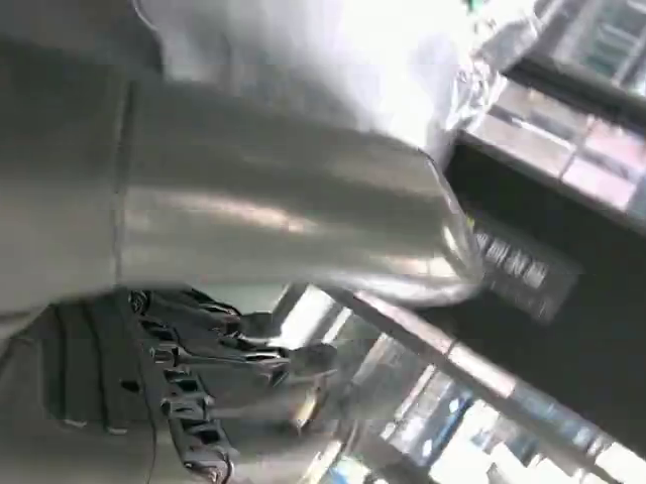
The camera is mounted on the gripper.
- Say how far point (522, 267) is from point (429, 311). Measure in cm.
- 8.0 centimetres
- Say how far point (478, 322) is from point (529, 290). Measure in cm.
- 4.5 centimetres
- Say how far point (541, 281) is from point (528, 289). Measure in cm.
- 1.2 centimetres
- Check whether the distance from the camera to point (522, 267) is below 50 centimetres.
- yes
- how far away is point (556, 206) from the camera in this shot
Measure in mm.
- 343 millimetres
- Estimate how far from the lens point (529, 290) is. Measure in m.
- 0.333 metres
